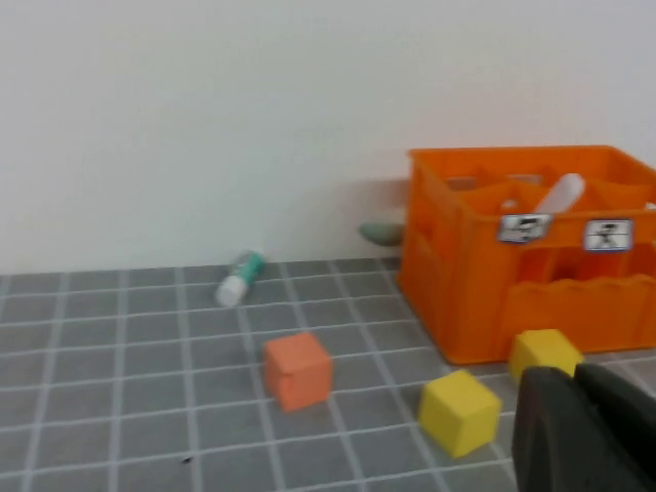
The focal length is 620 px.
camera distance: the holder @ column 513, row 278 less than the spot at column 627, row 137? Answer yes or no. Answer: Yes.
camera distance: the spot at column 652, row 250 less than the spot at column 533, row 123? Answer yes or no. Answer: Yes.
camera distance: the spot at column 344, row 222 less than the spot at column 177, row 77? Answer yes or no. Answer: No.
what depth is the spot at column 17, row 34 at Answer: 47.7 cm.
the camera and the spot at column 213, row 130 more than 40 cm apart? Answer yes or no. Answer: Yes.
